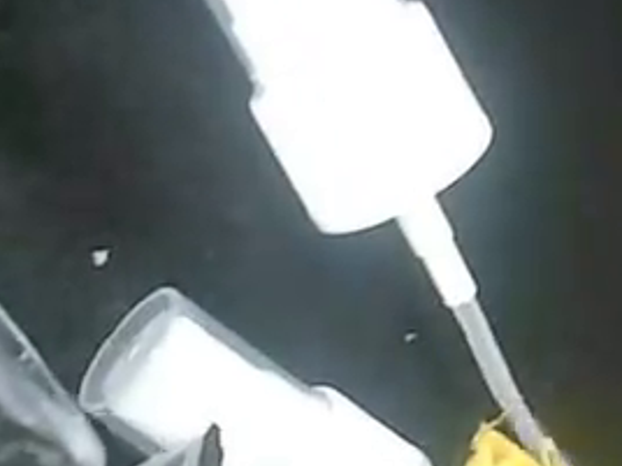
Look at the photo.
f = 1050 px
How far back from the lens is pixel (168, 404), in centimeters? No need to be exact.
Looks like 12 centimeters.
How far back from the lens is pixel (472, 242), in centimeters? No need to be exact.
Looks like 14 centimeters.
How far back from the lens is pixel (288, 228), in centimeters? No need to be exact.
Looks like 13 centimeters.
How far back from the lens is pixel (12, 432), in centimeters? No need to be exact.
Looks like 12 centimeters.
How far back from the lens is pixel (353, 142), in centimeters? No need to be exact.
Looks like 11 centimeters.
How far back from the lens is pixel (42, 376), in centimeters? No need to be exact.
Looks like 13 centimeters.
